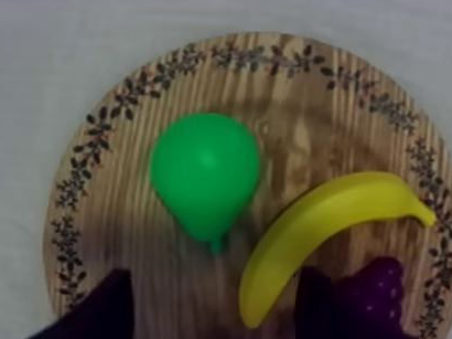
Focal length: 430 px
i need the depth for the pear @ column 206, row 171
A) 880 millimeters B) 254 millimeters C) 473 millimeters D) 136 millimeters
B

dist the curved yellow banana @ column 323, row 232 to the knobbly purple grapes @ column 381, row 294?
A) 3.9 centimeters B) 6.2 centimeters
B

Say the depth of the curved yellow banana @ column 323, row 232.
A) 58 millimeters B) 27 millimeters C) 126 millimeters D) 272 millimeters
D

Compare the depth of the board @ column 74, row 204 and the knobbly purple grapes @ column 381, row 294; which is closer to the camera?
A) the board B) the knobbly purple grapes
B

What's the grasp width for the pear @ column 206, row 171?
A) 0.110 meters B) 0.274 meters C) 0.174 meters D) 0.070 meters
D

